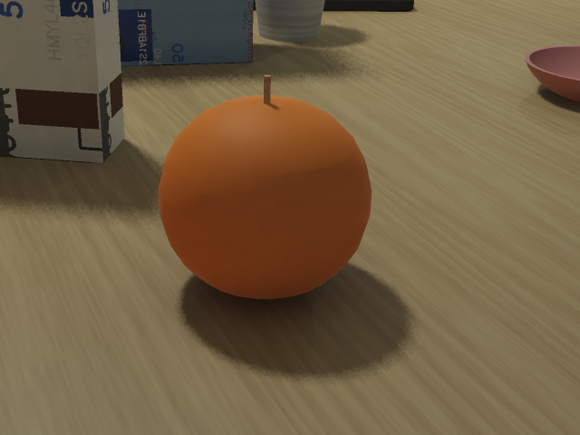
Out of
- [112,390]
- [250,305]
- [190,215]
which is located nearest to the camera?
[112,390]

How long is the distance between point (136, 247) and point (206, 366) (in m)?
0.094

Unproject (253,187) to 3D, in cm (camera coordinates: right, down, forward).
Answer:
(-1.2, -1.0, 30.3)

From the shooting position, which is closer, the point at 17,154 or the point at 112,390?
the point at 112,390

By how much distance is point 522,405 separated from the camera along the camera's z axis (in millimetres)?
289

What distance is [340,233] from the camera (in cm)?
31.6

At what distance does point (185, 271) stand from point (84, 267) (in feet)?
0.134

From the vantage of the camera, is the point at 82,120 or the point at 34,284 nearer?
the point at 34,284

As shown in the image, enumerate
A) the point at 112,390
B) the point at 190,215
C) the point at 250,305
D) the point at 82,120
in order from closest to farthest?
the point at 112,390 < the point at 190,215 < the point at 250,305 < the point at 82,120

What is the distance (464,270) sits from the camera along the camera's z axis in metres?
0.371

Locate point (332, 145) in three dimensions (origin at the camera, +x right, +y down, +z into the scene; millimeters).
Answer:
(15, -25, 316)

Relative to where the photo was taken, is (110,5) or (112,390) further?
(110,5)

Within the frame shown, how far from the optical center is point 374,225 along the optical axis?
40.9cm

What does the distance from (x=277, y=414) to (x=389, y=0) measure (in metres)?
0.606

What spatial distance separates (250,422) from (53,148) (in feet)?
0.788

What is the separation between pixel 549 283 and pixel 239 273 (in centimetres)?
13.2

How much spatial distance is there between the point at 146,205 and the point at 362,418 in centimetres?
18.1

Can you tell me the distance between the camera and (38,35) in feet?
1.449

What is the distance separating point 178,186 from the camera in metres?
0.315

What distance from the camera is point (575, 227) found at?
0.413 meters

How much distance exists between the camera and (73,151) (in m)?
0.466

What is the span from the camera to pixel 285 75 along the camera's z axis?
62.6cm

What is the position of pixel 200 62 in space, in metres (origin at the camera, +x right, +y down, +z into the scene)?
(-0.064, -0.111, 0.645)
